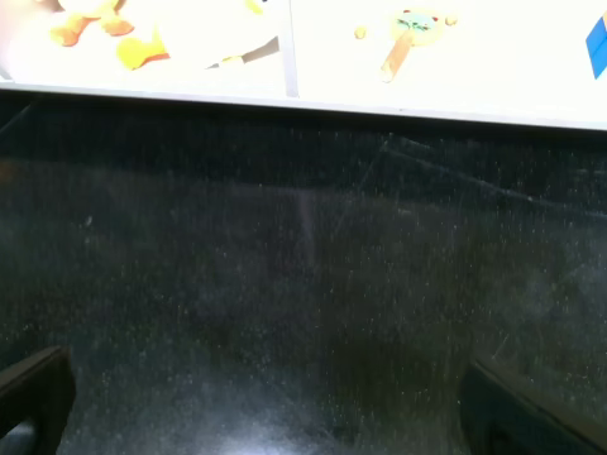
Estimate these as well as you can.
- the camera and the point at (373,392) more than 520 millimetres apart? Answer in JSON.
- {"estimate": false}
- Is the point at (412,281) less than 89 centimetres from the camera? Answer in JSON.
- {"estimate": true}
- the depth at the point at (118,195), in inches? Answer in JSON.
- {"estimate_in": 17.9}
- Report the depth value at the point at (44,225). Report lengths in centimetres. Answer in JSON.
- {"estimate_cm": 44.6}
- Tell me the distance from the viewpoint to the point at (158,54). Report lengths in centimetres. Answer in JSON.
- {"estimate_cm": 40.2}
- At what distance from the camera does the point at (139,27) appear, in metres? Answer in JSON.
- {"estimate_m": 0.411}
